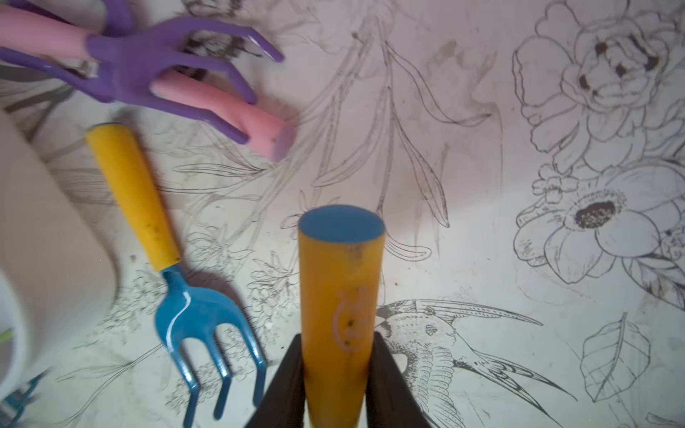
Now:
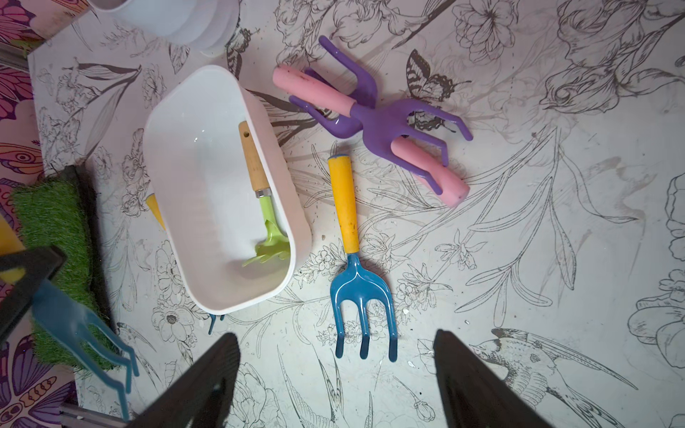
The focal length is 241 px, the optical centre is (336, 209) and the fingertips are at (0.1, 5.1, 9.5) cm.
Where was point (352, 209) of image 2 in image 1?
[149, 203]
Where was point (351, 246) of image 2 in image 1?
[160, 259]
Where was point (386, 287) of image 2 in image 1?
[232, 302]
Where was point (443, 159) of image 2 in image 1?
[242, 92]
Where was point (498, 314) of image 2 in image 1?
[377, 289]
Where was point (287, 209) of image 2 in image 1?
out of view
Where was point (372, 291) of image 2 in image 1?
[217, 314]
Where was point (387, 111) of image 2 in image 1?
[147, 37]
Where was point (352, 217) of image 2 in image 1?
[151, 214]
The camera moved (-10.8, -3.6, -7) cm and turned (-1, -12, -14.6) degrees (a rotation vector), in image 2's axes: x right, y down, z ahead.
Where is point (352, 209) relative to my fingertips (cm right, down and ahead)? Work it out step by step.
In image 1: (149, 203)
Lens distortion: small
With the camera's turn undone = (149, 203) rotated by (1, 12, 14.6) degrees = (226, 164)
Disparity in x = 226 - 352 = -126 px
Pixels from centre = 226 - 336 = -110 px
Depth = (focal length * move right - pixels from centre * move ahead) / disparity = (241 * (-10.8) - (-110) * (-7)) / (-126) = (-2602.8 - 770) / (-126) = -3372.8 / (-126) = 26.8 cm
Right of the camera = (x - centre x) * depth / focal length = (352 - 336) * 26.8 / 241 = 1.8 cm
Down from the camera = (y - centre y) * depth / focal length = (209 - 209) * 26.8 / 241 = 0.0 cm
From the fingertips = (right, down, depth) - fingertips = (1.8, 0.0, 26.8) - (0.1, 5.1, 9.5) = (1.7, -5.1, 17.3) cm
Is that point where the fingertips would close? no
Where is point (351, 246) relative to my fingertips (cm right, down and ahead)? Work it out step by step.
In image 1: (160, 259)
Lens distortion: small
With the camera's turn undone = (160, 259) rotated by (1, 12, 14.6) degrees = (223, 215)
Disparity in x = 223 - 351 = -128 px
Pixels from centre = 223 - 336 = -113 px
Depth = (focal length * move right - pixels from centre * move ahead) / disparity = (241 * (-10.8) - (-113) * (-7)) / (-128) = (-2602.8 - 791) / (-128) = -3393.8 / (-128) = 26.5 cm
Right of the camera ≈ 1.6 cm
Down from the camera ≈ 3.8 cm
From the fingertips = (right, down, depth) - fingertips = (1.6, 3.8, 26.5) - (0.1, 5.1, 9.5) = (1.5, -1.3, 17.0) cm
Is that point where the fingertips would close? no
